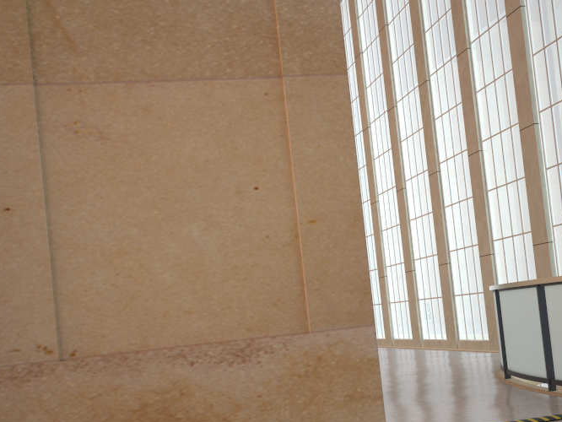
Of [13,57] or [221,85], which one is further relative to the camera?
[221,85]

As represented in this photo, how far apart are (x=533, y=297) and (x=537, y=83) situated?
39.8 feet

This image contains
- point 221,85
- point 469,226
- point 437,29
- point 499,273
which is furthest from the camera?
point 437,29

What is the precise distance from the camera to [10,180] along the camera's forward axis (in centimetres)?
553

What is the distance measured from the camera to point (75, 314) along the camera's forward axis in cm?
551

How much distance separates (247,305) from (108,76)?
205cm

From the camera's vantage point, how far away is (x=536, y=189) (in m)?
22.3

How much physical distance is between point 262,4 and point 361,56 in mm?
30404

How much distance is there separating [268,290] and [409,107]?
26.2 meters

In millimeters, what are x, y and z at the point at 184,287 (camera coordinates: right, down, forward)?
(-745, 588, 5723)

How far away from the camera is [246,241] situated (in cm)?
589

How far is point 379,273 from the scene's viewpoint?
35.0 metres

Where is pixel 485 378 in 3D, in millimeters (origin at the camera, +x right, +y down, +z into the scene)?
(3962, 3232, 14218)

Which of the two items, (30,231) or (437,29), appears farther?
(437,29)

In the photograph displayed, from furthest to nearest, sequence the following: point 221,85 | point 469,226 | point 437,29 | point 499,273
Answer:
point 437,29
point 469,226
point 499,273
point 221,85

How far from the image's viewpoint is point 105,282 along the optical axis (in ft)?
18.4

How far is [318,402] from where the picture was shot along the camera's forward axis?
228 inches

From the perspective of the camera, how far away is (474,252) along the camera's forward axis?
2637cm

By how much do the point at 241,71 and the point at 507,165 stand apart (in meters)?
19.5

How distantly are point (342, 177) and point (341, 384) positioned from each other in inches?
65.7

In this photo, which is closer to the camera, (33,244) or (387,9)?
(33,244)

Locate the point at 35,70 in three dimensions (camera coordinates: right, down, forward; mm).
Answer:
(-1839, -1046, 5735)

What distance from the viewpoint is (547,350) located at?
450 inches
